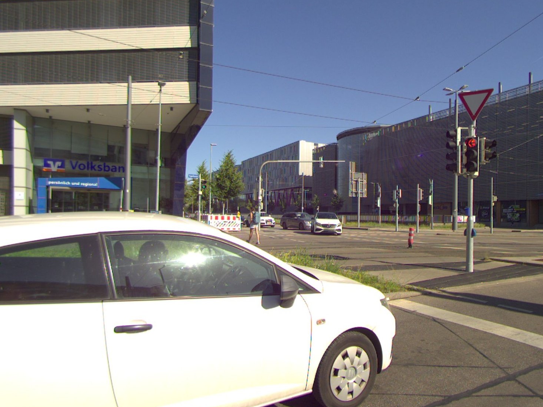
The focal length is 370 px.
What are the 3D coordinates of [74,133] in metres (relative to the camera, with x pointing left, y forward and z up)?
(16.33, 31.52, 5.58)

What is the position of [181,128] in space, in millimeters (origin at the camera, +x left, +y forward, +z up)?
(8078, 33708, 6493)

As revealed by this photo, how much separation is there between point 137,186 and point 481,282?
35448 mm

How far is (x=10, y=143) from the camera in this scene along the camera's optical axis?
29.8 meters

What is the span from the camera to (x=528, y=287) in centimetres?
667

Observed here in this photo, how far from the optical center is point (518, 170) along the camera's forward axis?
6060 cm

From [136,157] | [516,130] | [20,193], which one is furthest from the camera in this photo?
[516,130]

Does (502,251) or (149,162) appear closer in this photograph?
(502,251)

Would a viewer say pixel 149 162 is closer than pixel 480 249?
No

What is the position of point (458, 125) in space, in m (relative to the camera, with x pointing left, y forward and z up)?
(-4.71, 8.95, 1.89)

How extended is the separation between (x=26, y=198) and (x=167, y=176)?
10.7 meters

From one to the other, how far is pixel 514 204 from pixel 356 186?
44247 mm

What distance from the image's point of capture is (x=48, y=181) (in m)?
28.4

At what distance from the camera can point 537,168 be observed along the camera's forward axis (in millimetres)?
57820

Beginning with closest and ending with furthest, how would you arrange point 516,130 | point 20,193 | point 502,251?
point 502,251, point 20,193, point 516,130

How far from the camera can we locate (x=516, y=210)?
61.3m

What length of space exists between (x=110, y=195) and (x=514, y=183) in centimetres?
6309

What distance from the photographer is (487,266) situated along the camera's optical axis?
894 cm

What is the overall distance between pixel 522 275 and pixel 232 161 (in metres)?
31.2

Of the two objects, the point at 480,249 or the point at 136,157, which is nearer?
the point at 480,249

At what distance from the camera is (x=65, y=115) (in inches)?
1197

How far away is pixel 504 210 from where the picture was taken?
63181 millimetres

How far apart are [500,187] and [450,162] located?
218 feet
